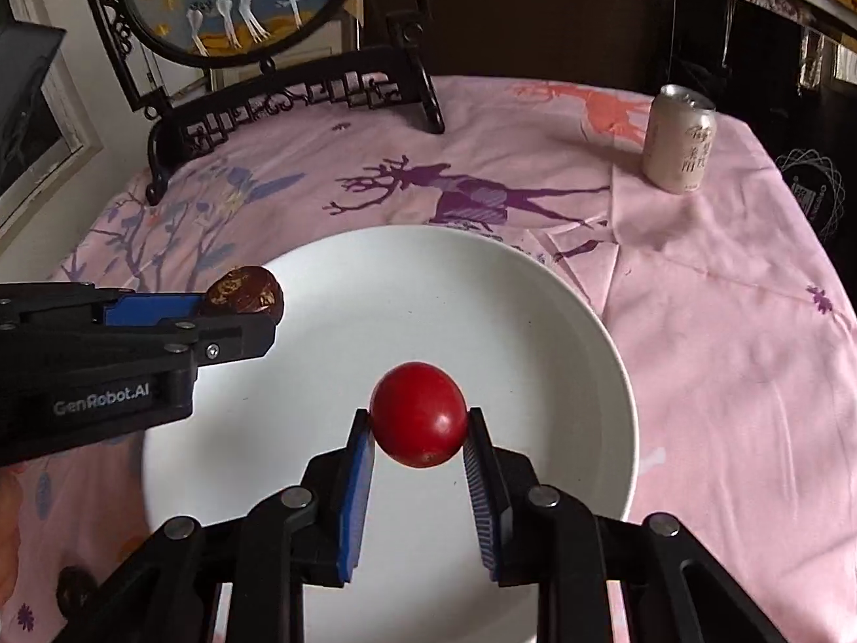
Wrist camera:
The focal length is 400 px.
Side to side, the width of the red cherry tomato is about 0.028 m.
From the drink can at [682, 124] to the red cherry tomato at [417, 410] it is 0.324 m.
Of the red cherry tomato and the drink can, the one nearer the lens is the red cherry tomato.
